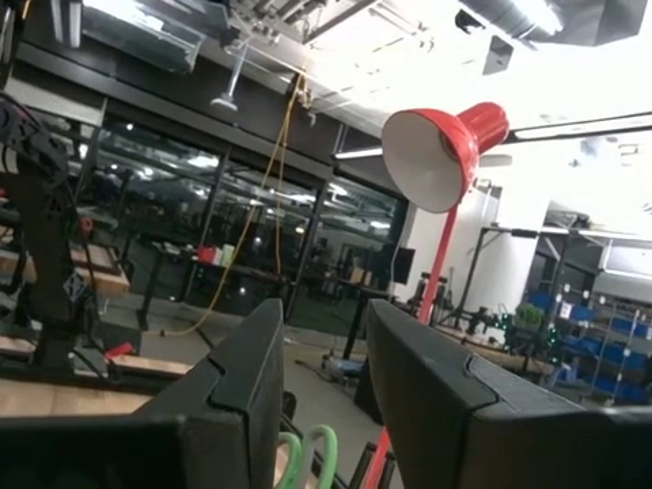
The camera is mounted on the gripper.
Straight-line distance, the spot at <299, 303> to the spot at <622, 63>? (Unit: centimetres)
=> 361.1 centimetres
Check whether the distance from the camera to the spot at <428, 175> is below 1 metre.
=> yep
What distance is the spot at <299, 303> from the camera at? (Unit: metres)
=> 5.137 metres
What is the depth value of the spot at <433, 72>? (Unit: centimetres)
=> 384.2 centimetres
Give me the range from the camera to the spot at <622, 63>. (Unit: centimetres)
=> 300.9 centimetres
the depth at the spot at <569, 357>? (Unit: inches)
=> 198.2 inches
